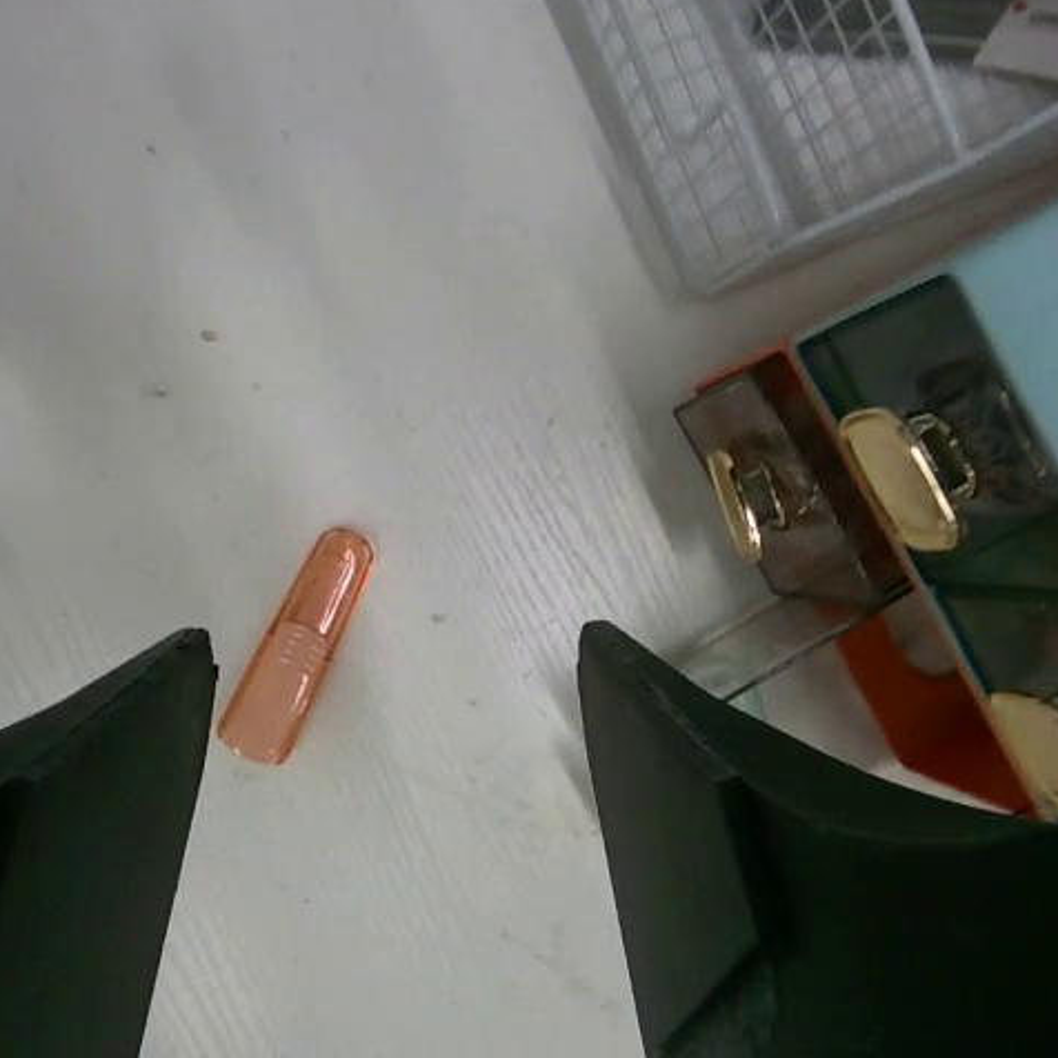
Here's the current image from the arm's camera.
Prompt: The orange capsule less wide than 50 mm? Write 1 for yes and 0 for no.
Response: 1

